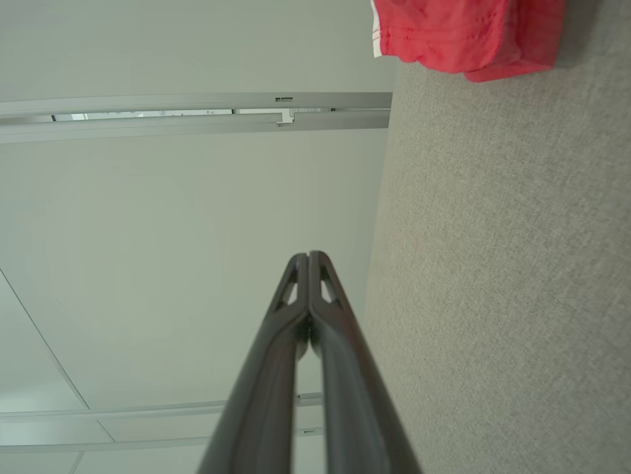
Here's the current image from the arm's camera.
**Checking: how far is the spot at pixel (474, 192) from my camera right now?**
~8.3 inches

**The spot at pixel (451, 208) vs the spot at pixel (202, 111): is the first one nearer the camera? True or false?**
true

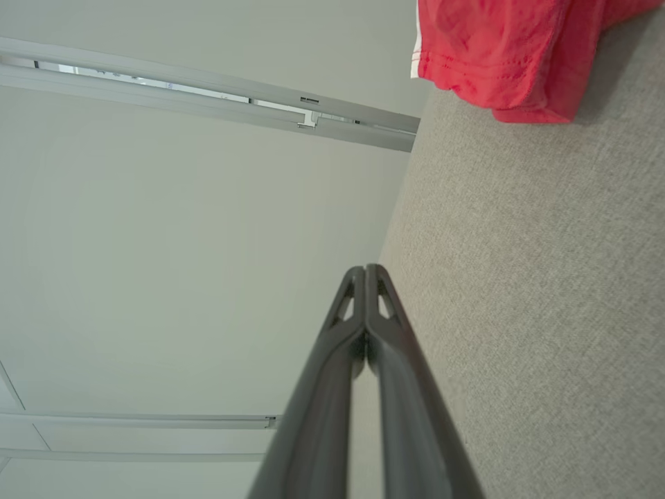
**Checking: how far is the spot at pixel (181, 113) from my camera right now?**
~25.0 inches

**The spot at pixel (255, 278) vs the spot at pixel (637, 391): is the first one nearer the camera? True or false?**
false

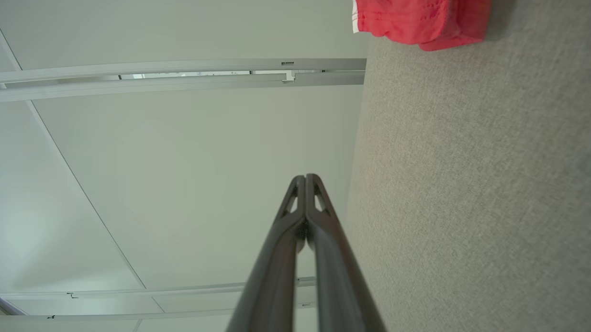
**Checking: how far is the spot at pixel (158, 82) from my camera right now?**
~24.9 inches

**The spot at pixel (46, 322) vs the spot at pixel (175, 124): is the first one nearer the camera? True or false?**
false

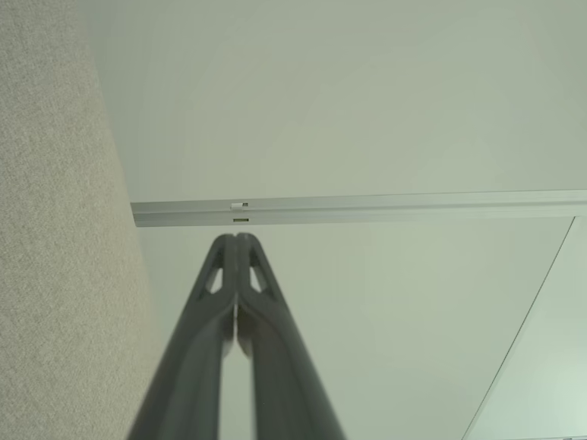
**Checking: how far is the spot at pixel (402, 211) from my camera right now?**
~30.9 inches

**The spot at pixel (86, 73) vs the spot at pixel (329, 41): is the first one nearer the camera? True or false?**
true

